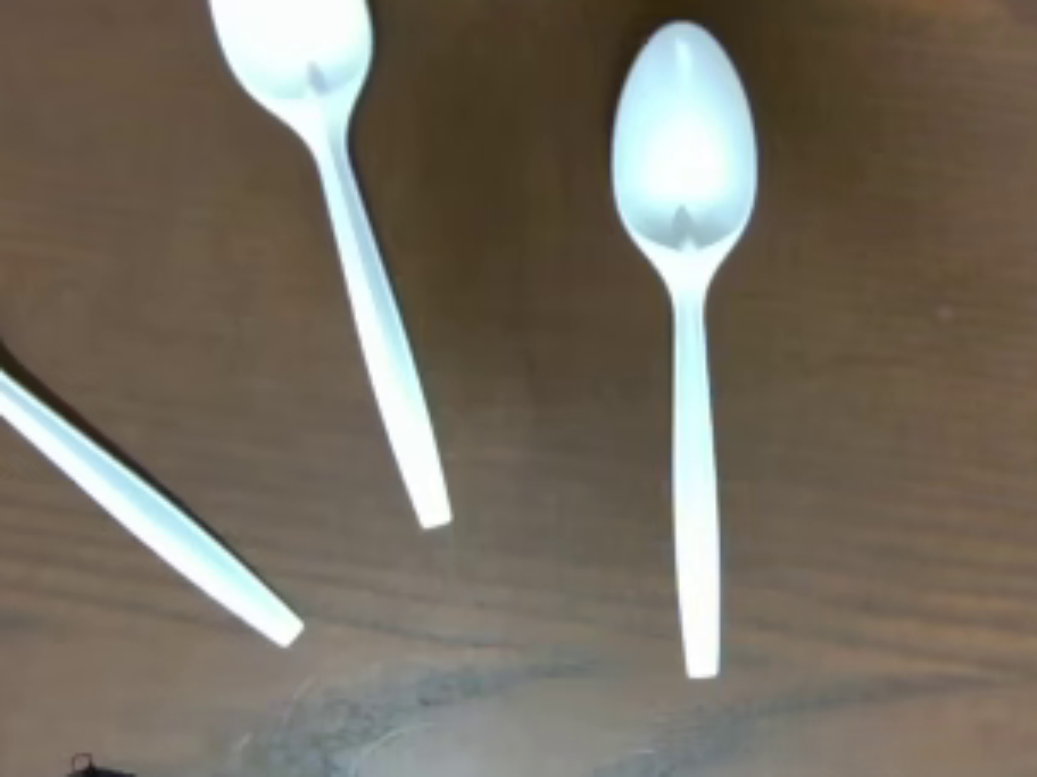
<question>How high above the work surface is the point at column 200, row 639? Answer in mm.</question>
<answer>It's 0 mm up.</answer>
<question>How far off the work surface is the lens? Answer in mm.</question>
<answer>The camera is at 295 mm.</answer>
